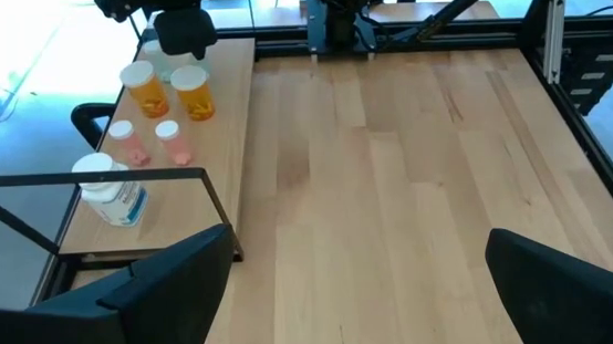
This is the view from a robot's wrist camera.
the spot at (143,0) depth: 423mm.
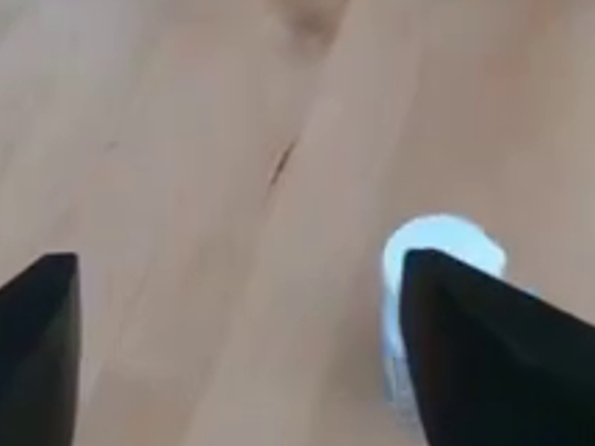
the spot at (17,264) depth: 428mm.
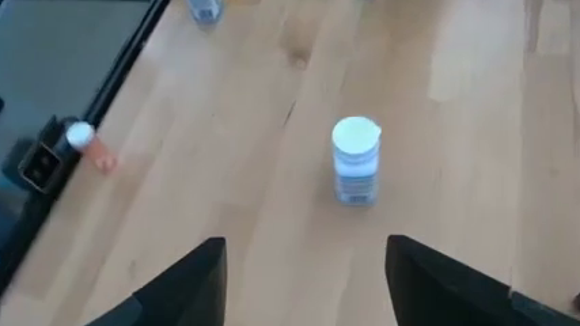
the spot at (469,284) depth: 78mm.
